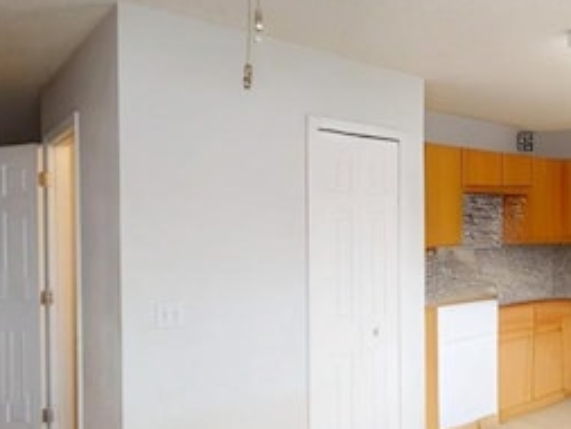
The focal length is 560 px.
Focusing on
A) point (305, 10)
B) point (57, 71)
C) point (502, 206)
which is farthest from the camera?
point (502, 206)

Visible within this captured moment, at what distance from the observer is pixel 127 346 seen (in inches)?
93.8

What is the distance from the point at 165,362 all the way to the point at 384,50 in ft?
5.94

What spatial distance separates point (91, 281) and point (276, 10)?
1.51 meters

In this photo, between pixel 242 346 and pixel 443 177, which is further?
pixel 443 177

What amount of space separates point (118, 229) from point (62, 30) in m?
1.01

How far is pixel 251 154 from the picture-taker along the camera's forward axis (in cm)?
268

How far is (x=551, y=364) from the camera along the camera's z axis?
14.0 ft

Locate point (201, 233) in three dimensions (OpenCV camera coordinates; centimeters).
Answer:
(-33, 9, 255)

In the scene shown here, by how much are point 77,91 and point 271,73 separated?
3.32 feet

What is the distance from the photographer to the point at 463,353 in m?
3.68

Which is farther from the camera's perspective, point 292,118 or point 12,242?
point 12,242

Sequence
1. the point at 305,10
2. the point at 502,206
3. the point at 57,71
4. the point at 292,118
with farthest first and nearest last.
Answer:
the point at 502,206, the point at 57,71, the point at 292,118, the point at 305,10

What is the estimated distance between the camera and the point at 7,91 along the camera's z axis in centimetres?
404

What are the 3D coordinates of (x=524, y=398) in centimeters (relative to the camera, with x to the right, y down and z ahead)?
(191, 146, 408)

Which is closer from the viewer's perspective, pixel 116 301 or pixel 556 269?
pixel 116 301

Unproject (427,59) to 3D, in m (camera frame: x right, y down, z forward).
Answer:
(0.79, -0.83, 2.94)

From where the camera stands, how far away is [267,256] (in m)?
2.71

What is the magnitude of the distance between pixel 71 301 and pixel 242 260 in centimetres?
176

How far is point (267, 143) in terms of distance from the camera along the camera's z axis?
2720 millimetres

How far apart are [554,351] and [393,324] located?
6.73 feet

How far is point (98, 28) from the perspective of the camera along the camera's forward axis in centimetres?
268

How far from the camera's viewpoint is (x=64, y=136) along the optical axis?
343cm
